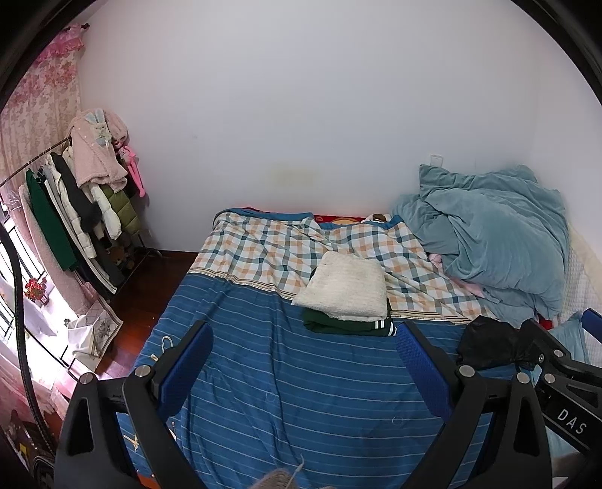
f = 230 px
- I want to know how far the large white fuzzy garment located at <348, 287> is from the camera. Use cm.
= 76.1
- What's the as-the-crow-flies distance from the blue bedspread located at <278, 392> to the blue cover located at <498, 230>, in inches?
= 38.0
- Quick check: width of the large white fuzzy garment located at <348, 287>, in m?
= 0.265
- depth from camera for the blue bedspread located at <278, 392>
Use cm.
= 59.9
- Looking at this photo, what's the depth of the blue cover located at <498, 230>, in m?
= 0.646
